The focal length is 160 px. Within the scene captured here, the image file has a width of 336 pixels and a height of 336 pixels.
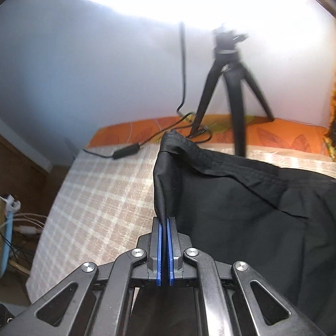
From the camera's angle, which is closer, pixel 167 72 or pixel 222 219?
pixel 222 219

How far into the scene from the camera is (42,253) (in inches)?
10.69

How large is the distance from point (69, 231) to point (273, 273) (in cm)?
37.7

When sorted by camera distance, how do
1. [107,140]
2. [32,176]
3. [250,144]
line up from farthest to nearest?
[32,176] > [107,140] > [250,144]

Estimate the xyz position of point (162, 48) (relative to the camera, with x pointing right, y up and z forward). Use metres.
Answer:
(-0.007, 0.192, 0.203)

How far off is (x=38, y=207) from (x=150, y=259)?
157.2cm

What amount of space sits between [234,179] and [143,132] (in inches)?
9.42

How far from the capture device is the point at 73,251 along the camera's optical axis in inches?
9.89

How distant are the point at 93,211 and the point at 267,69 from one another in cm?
39.1

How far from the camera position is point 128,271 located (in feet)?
0.20

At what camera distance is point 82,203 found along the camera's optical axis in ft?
1.03

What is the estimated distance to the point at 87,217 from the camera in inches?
11.30

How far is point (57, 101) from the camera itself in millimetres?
410

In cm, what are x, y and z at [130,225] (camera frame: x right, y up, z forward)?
(-5.8, -9.0, 23.3)

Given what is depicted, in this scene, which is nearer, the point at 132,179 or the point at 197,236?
the point at 197,236

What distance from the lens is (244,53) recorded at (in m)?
0.16

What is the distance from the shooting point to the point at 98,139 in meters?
0.44

